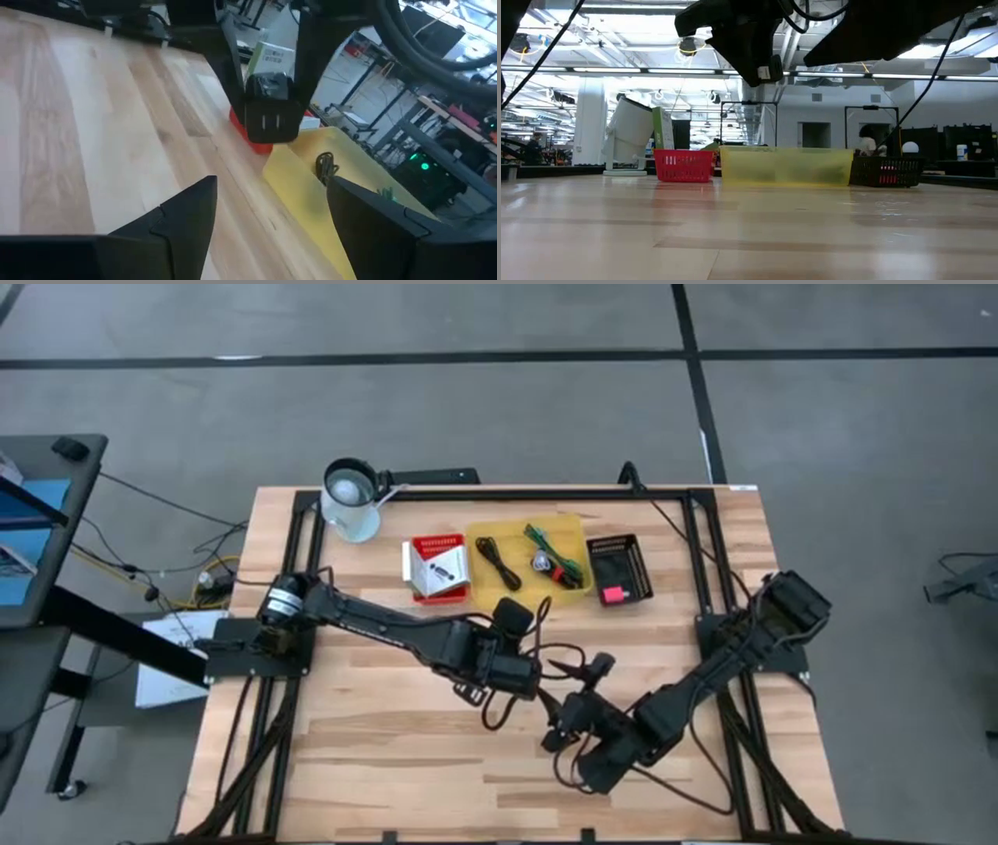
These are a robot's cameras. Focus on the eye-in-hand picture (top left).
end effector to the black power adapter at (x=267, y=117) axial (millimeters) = 49
